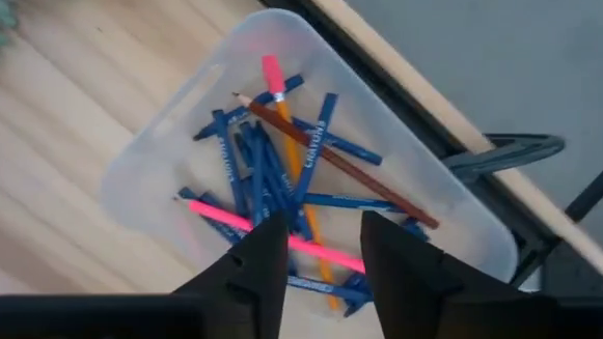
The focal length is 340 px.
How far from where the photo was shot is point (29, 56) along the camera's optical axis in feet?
0.761

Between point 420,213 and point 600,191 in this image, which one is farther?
point 600,191

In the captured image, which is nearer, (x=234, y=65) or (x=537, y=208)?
(x=234, y=65)

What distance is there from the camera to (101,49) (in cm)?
23.5

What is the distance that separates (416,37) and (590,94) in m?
0.666

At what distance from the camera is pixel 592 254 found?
0.278 m

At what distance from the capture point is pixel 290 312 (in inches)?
10.53

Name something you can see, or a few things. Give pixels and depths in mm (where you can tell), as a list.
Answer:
- orange-yellow pencil [292,153]: 237 mm
- pink stick [314,250]: 244 mm
- brown pencil [329,159]: 242 mm
- clear bin [164,133]

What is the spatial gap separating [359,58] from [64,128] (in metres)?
0.218

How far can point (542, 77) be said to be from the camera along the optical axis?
1.169m

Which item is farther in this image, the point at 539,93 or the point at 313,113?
the point at 539,93

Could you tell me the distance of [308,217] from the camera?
247 millimetres

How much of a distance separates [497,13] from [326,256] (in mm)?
1246

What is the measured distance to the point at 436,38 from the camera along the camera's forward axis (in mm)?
1120

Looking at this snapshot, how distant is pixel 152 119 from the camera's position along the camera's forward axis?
0.243 m

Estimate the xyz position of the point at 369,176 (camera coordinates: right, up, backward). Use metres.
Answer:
(0.050, -0.005, -0.246)

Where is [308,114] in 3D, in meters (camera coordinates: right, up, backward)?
(0.005, 0.041, -0.249)
